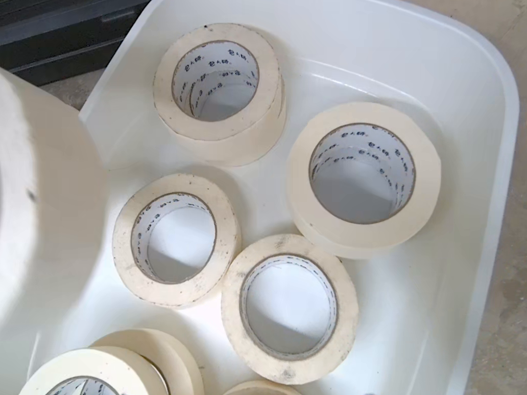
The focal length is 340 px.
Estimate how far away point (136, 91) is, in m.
0.333
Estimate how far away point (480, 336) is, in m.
0.295
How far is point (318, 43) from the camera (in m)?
0.348
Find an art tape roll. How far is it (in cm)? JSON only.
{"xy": [355, 138], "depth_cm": 29.8}
